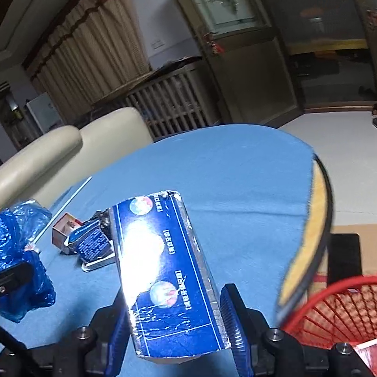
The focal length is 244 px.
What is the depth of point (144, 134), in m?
1.12
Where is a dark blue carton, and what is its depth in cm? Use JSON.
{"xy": [168, 284], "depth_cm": 10.2}
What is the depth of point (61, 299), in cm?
36.8
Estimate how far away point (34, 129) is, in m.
3.70
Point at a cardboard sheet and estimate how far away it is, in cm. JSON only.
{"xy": [376, 245], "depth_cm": 35.8}
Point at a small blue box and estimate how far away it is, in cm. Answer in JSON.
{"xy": [89, 241], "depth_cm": 38.1}
